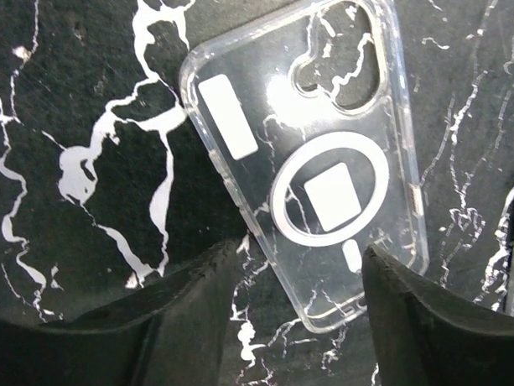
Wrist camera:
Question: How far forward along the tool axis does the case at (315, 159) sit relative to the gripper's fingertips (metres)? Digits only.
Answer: 0.028

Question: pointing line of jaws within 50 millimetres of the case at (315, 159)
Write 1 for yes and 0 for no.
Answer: 1

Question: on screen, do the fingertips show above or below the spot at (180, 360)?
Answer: above

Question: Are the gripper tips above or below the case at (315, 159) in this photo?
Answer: below

